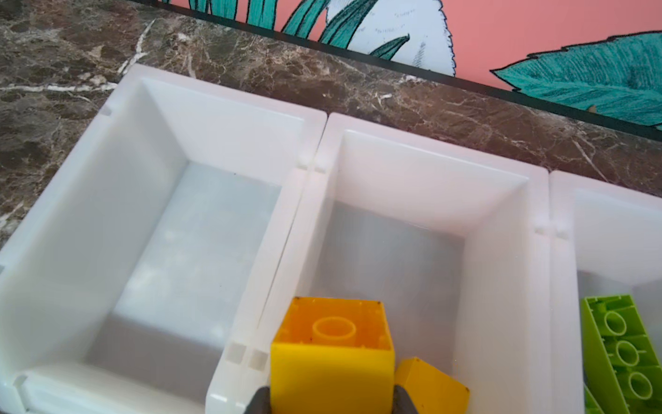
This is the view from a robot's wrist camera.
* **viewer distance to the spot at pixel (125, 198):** 18.8 cm
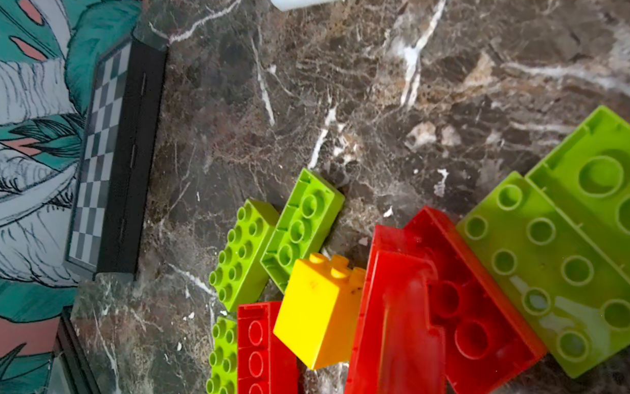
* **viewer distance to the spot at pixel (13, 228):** 52.1 cm
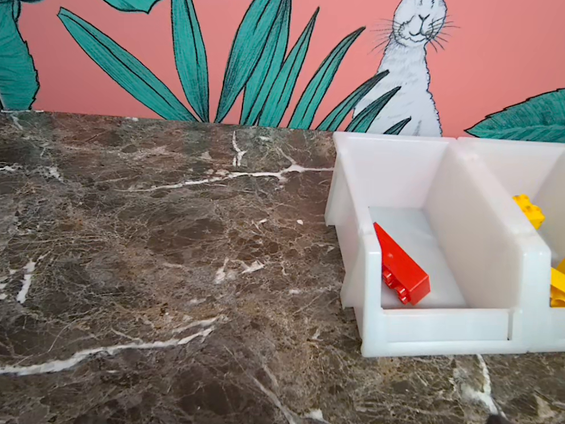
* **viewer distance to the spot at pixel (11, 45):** 46.6 cm
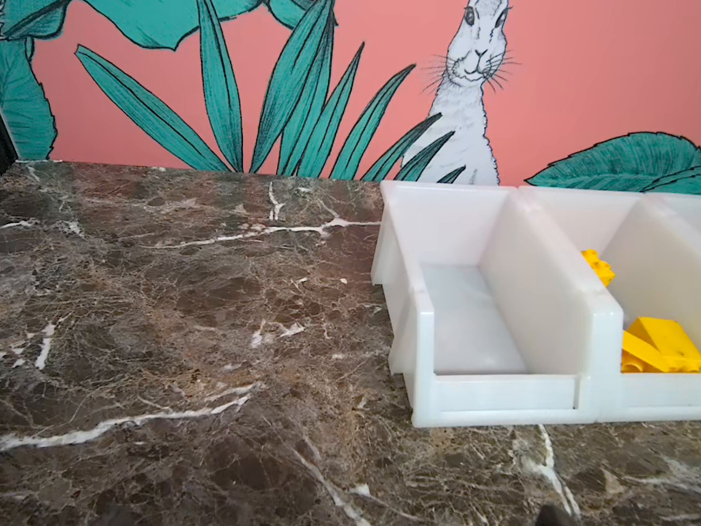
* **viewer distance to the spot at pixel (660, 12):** 47.8 cm
